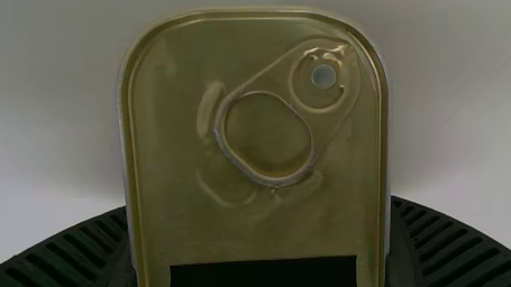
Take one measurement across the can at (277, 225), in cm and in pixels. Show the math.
Actual size ≈ 5.5 cm
Opposite edges: (130, 230), (386, 222)
Size in the image = √((386 − 130)² + (230 − 222)²) = 256 px
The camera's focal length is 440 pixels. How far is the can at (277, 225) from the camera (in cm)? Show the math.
Distance from the camera = focal length × actual size ÷ size in the image = 440 × 5.5 ÷ 256 = 9.5 cm
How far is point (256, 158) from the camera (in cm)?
9.2
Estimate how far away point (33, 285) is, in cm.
8.1
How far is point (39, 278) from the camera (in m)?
0.082
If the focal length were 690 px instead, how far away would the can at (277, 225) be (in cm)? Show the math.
Distance from the camera = focal length × actual size ÷ size in the image = 690 × 5.5 ÷ 256 = 14.8 cm
